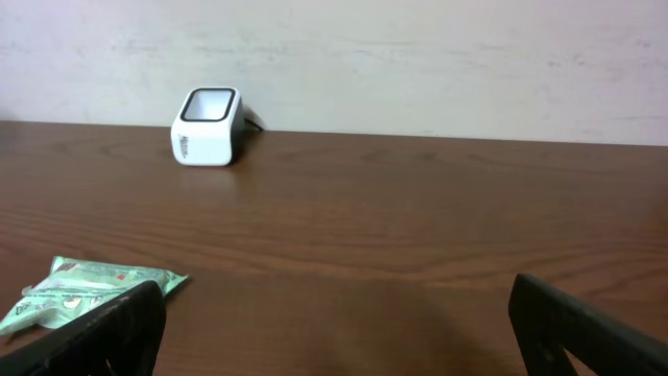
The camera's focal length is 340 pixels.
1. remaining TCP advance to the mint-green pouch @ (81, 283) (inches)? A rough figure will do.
6 in
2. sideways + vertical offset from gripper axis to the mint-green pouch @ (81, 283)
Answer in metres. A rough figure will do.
left: 0.20 m; down: 0.11 m
